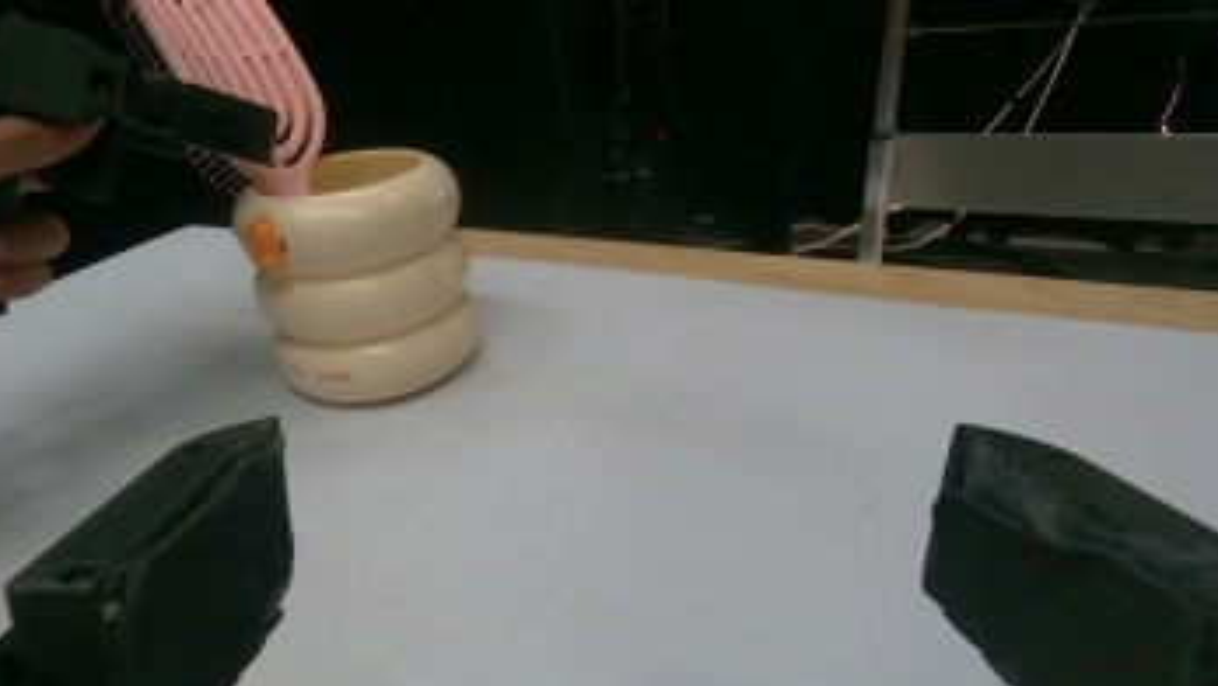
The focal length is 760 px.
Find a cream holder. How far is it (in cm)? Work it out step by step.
Position in the image: (355, 246)
Opposite edges: (255, 293), (467, 261)
Span in the image = √((467 − 255)² + (293 − 261)²) = 214 px
True span ≈ 9.5 cm
Distance = focal length × true span / span in the image = 760 × 9.5 / 214 = 33.7 cm
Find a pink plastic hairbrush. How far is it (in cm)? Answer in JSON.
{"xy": [215, 43], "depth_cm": 32.8}
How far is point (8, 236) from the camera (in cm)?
30.4
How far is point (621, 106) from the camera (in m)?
1.909
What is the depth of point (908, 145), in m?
1.503
